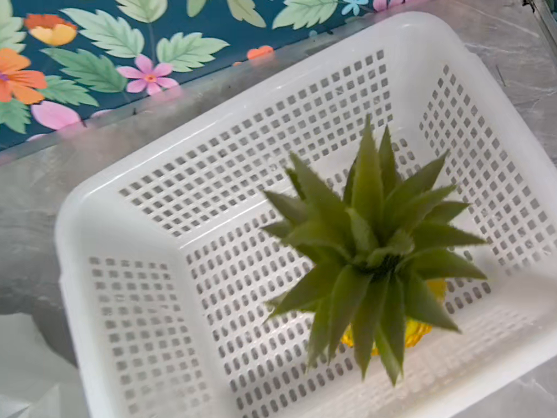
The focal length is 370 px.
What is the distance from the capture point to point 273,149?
354mm

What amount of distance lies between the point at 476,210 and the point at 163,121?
14.42 inches

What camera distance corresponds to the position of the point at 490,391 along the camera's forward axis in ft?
0.67

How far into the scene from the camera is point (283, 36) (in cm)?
46.0

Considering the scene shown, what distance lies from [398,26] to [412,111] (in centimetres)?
8.4

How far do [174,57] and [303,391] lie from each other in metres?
0.37

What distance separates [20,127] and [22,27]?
0.14 meters

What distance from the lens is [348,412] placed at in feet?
0.88

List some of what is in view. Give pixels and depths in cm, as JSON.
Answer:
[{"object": "basket pineapple", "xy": [375, 253], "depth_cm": 15.7}, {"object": "white perforated basket", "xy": [141, 310], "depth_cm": 33.7}]

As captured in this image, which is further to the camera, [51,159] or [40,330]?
[51,159]

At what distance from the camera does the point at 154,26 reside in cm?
42.4

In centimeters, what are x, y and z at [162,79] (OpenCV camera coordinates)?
(-13.1, -14.0, 48.5)

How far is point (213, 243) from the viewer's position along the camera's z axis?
404 mm

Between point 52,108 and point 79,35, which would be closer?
point 79,35

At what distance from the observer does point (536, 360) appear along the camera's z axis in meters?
0.20

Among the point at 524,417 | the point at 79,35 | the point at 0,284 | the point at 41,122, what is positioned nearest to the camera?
the point at 524,417

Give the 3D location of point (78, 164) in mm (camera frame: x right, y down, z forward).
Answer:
(-231, -46, 499)

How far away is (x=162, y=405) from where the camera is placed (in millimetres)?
297
